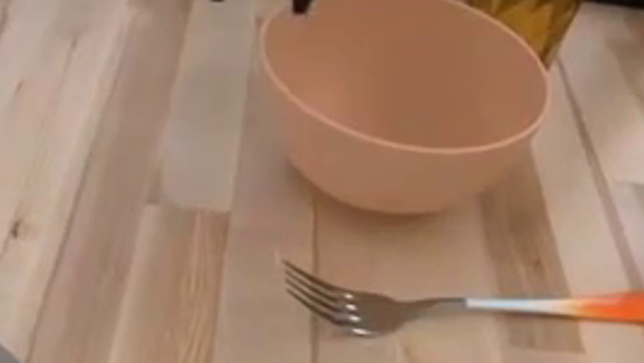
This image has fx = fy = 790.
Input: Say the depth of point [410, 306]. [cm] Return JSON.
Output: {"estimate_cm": 38.1}
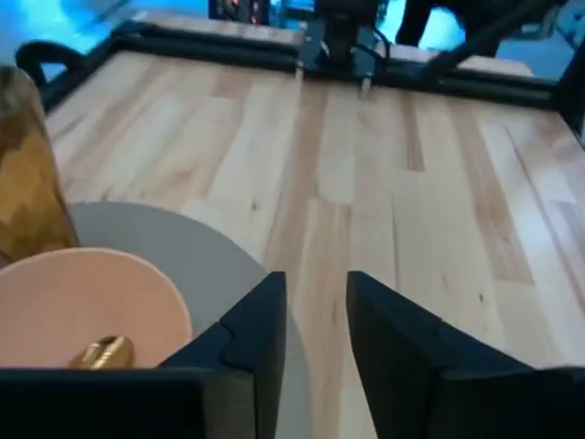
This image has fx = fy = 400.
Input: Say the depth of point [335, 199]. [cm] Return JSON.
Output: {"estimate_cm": 44.1}
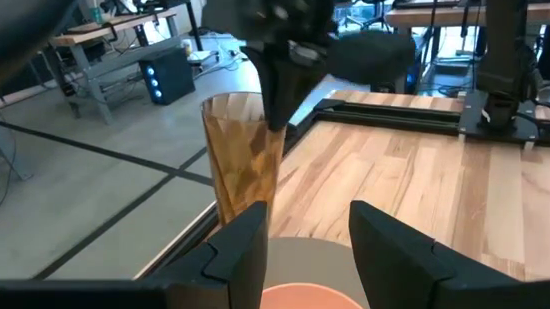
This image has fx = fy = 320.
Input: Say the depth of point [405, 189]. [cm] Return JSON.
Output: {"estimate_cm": 52.4}
